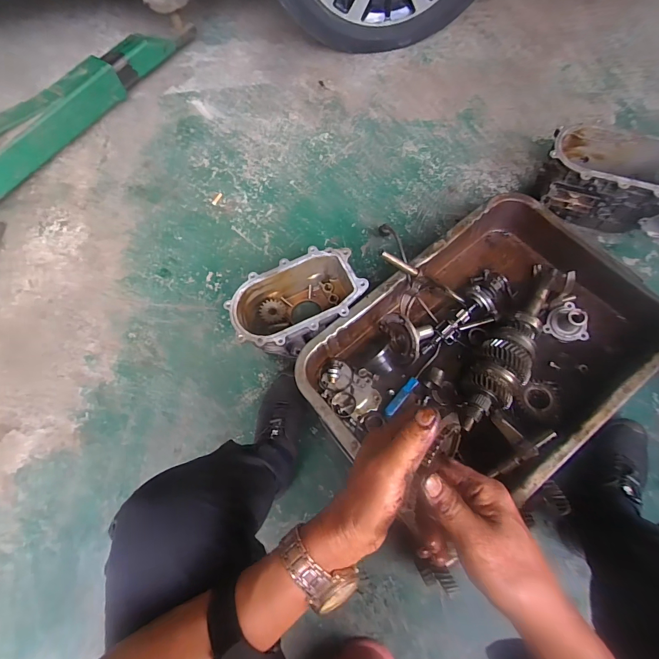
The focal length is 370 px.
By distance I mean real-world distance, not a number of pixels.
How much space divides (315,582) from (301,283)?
63.9 centimetres

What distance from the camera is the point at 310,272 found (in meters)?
0.826

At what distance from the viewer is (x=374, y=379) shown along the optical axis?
0.773m

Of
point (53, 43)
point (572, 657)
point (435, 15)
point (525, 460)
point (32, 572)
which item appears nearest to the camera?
point (572, 657)

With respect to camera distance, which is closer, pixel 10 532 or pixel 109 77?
pixel 10 532

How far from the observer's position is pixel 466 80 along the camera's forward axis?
1.037m

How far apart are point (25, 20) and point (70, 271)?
0.953 metres

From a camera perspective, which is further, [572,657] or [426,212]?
[426,212]

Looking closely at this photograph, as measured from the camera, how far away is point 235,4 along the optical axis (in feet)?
3.870

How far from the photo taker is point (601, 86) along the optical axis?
0.965m

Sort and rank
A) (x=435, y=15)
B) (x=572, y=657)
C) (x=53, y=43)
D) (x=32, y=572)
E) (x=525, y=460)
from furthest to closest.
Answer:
(x=53, y=43), (x=435, y=15), (x=32, y=572), (x=525, y=460), (x=572, y=657)

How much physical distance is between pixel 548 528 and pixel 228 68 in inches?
57.39

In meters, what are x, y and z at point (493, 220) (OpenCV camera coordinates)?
(0.386, -0.255, 0.868)

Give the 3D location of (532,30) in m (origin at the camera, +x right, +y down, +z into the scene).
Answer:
(0.611, -0.899, 1.108)

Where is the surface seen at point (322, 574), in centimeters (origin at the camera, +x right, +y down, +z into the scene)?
(-0.5, 17.4, 26.1)

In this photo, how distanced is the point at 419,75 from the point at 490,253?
61.6cm

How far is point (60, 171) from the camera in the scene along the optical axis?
104.6 centimetres

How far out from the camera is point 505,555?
0.252m

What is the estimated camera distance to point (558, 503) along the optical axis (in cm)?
61.1

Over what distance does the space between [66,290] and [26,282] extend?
10.7cm

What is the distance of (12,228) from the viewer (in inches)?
38.53

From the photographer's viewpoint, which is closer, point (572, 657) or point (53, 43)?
point (572, 657)

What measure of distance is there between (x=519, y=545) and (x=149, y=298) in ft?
2.944
